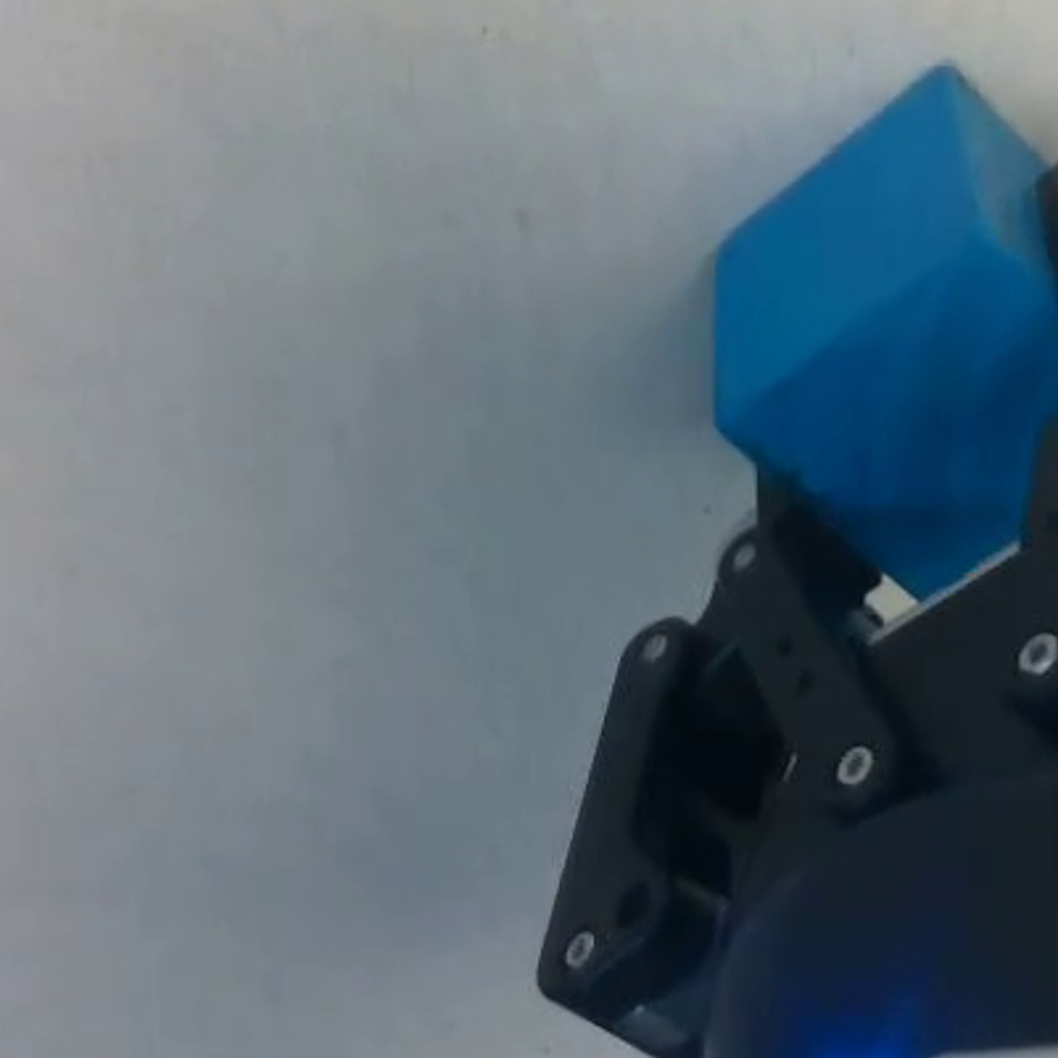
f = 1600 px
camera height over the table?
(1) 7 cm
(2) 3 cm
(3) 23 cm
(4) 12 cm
(3)

